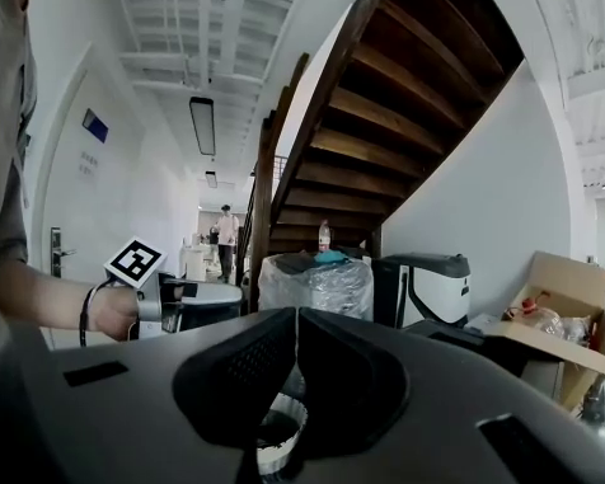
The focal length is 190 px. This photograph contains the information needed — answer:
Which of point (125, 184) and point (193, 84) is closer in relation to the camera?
point (193, 84)

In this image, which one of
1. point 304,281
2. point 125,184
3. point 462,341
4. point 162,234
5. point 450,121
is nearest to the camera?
point 462,341

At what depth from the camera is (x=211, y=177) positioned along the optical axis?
3.541 metres

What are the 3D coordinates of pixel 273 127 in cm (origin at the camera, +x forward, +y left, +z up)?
(148.8, 25.0, 99.3)

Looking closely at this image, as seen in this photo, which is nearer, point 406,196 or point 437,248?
point 437,248

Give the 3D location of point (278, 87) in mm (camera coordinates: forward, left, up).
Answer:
(1200, 181, 1191)

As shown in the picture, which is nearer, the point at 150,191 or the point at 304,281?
the point at 304,281

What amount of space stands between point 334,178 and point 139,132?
188.5cm

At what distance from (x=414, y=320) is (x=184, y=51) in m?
2.499

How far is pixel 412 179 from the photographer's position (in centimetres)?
162.7

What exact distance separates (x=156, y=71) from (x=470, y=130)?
2.697 metres

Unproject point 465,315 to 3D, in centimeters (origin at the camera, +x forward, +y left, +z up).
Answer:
(113.7, -117.2, -56.7)

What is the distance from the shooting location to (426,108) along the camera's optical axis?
967 mm

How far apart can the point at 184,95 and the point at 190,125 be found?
26.07 inches

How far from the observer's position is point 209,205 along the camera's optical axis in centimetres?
449.4

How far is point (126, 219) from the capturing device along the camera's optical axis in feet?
4.576

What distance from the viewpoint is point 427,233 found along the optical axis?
1.610 meters

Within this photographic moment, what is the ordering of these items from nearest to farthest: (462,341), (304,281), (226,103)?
(462,341) < (304,281) < (226,103)

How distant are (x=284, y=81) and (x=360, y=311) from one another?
162.3cm

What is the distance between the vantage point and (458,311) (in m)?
1.066

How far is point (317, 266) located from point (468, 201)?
1.352m

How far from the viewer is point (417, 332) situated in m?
0.675

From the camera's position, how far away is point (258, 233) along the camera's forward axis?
1709 millimetres
